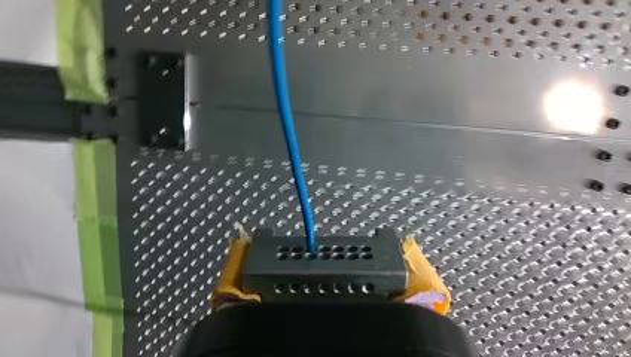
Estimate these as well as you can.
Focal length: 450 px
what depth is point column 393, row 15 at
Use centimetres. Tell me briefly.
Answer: The camera sees point column 393, row 15 at a depth of 42 cm.
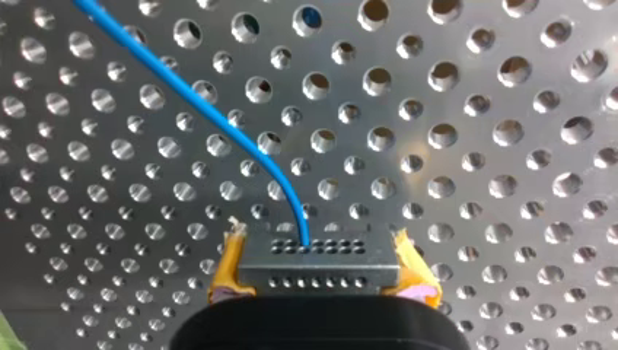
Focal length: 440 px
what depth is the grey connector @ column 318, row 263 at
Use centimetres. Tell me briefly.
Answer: The camera sees the grey connector @ column 318, row 263 at a depth of 12 cm.
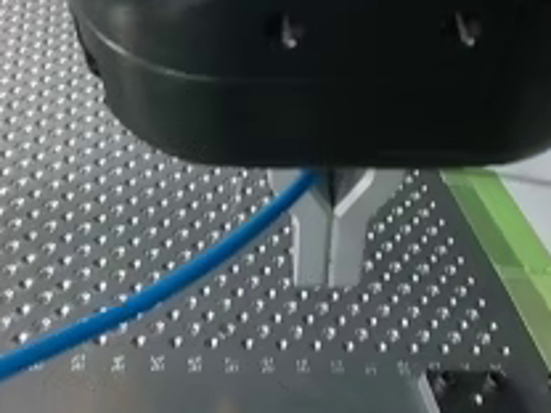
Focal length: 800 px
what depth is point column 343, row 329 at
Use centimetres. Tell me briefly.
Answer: The camera sees point column 343, row 329 at a depth of 47 cm.
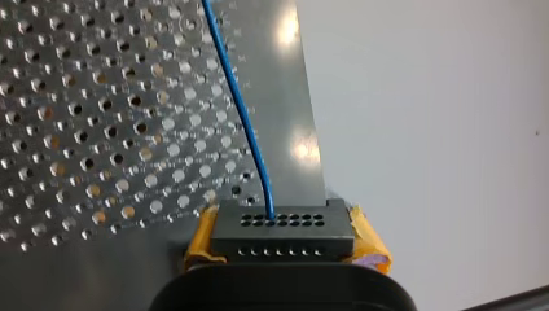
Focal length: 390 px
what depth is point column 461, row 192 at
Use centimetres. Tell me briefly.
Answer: The camera sees point column 461, row 192 at a depth of 38 cm.
